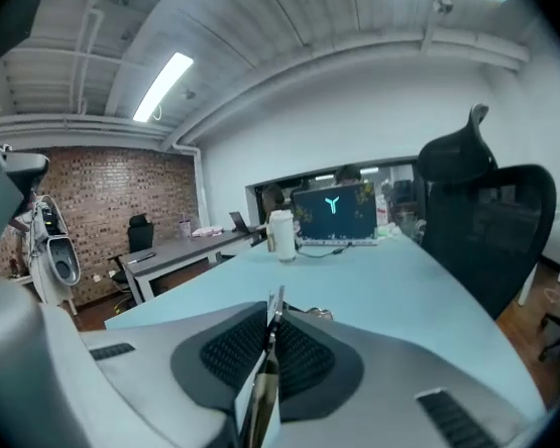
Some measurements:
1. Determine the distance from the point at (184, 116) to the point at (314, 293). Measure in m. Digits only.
2.808
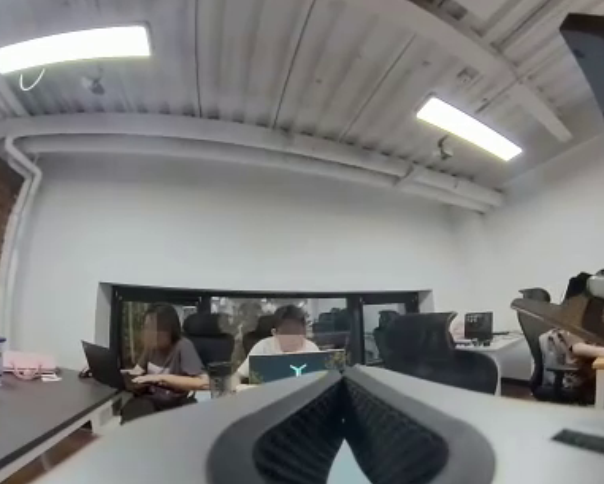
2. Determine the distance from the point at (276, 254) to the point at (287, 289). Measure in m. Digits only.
0.319
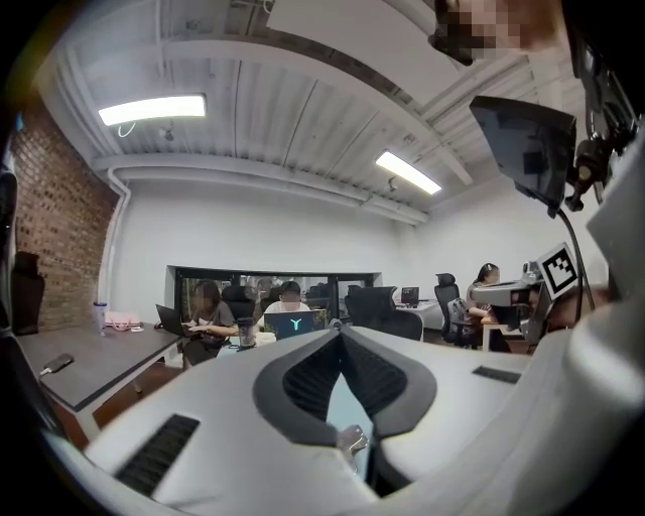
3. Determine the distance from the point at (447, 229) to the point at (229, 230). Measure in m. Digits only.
3.376
